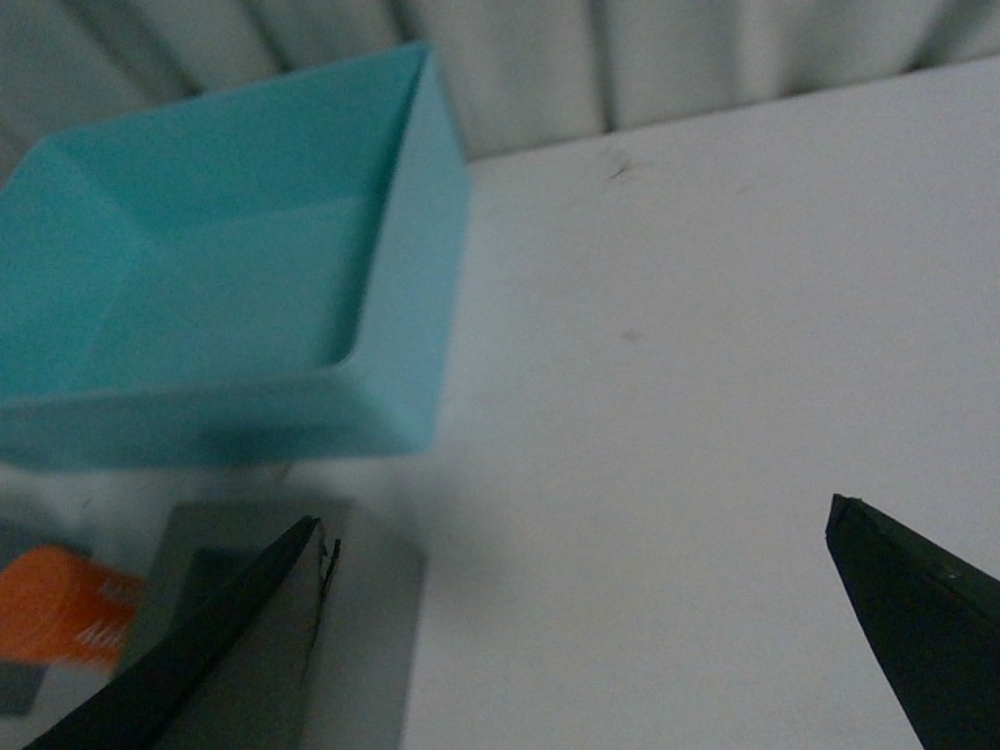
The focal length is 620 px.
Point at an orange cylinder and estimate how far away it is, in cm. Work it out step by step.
Location: (67, 608)
Opposite edges: (65, 660), (74, 554)
Span in pixels = √((74 - 65)² + (660 - 554)²) = 106 px
True span ≈ 4.5 cm
Depth = focal length · true span / span in pixels = 620 · 4.5 / 106 = 26.3 cm
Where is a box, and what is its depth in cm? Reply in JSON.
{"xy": [230, 264], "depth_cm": 48.3}
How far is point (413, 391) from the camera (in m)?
0.32
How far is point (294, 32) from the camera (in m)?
0.38
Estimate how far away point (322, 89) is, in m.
0.40
